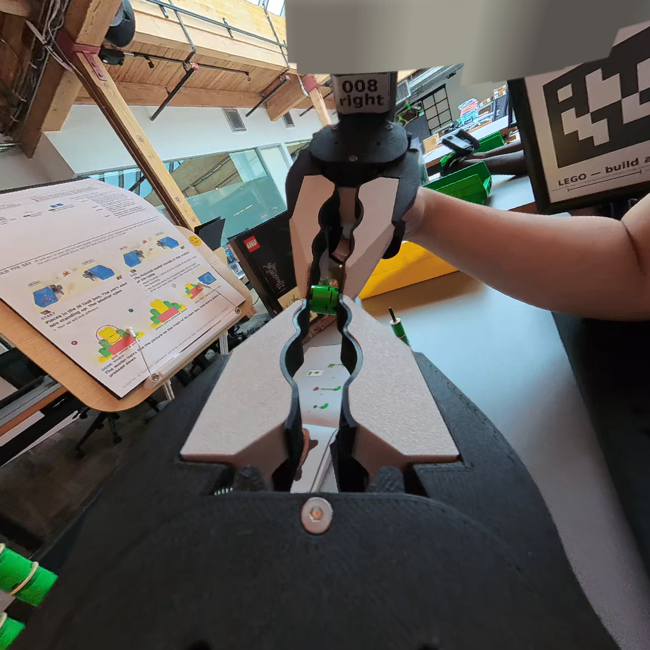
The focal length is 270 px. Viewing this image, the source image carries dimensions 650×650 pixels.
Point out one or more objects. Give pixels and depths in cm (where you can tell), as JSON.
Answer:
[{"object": "open booklet", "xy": [320, 387], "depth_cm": 45.2}, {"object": "wooden stand", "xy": [107, 401], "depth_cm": 38.4}, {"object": "dark green rod", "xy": [399, 328]}]

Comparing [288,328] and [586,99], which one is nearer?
[288,328]

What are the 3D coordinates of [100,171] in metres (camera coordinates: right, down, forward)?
(-2.931, -2.000, 3.553)

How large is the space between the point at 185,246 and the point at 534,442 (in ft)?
2.029

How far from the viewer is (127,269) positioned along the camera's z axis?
46.7 cm

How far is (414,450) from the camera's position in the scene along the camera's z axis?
65 mm

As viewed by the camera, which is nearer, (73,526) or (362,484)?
(362,484)

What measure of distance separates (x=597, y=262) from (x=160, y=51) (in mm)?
5558

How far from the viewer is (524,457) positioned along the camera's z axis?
0.784 feet

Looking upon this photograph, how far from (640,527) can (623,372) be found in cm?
13.5

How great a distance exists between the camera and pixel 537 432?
0.252 meters

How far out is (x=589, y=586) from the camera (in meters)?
0.166

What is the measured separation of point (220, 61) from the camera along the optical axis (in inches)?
171.75

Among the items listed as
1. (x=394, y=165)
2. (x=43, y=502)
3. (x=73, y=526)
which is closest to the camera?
(x=394, y=165)

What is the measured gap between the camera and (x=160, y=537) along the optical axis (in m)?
0.047

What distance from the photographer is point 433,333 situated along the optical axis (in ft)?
1.458

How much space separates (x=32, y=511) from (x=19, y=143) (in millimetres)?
4202

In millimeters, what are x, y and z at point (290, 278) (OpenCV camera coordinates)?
(-73, -100, 582)
